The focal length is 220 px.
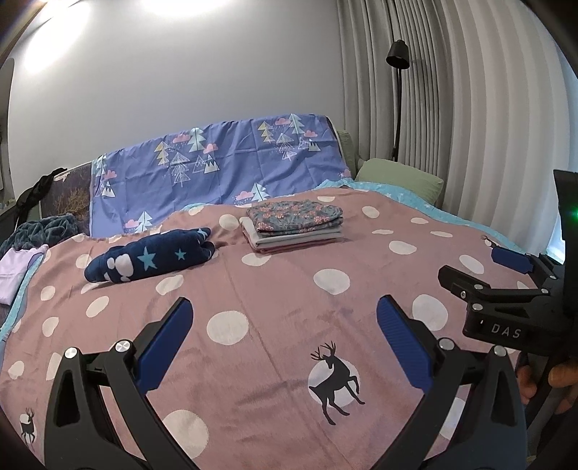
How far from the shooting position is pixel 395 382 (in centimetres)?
21.4

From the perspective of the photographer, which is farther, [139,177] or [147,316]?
[139,177]

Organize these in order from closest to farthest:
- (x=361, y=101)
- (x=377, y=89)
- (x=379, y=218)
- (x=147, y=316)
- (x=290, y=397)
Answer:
(x=290, y=397) → (x=147, y=316) → (x=379, y=218) → (x=377, y=89) → (x=361, y=101)

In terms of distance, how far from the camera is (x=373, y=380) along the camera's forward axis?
0.751ft

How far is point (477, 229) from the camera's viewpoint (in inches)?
21.58

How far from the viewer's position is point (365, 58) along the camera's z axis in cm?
113.5

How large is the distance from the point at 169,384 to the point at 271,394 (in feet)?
0.461

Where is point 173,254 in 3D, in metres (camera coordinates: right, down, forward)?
(-0.266, 0.048, 0.481)

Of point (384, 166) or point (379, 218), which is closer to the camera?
point (379, 218)

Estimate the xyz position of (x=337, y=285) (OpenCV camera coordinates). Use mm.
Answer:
(91, 92, 389)

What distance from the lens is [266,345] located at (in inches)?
11.53

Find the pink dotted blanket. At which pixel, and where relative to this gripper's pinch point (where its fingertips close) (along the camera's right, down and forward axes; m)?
(289, 300), offset (0.005, 0.076, 0.237)

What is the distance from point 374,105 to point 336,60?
532 millimetres

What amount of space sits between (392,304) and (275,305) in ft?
0.934

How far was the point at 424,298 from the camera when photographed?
1.066 ft

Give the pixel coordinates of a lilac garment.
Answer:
(18, 269)

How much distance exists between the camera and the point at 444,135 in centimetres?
86.5

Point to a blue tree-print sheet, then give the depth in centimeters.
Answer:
[216,173], 108.0 centimeters

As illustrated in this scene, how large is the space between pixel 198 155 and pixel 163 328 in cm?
114.4

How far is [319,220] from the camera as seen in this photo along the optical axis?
0.550 metres
